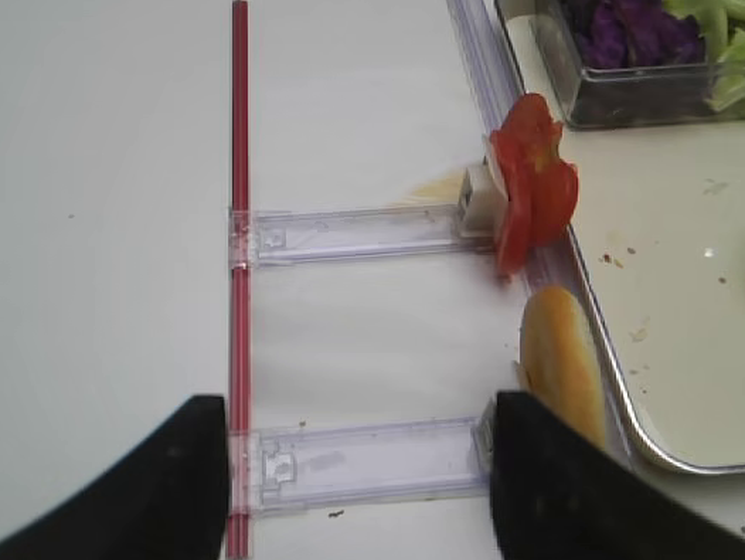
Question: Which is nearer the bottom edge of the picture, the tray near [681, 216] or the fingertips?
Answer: The fingertips

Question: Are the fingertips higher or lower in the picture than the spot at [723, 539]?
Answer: Higher

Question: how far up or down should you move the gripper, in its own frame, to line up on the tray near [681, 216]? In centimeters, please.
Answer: 4.4 down

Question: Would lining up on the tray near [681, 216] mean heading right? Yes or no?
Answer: Yes

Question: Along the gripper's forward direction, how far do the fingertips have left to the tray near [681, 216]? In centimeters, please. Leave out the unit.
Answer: 29.4

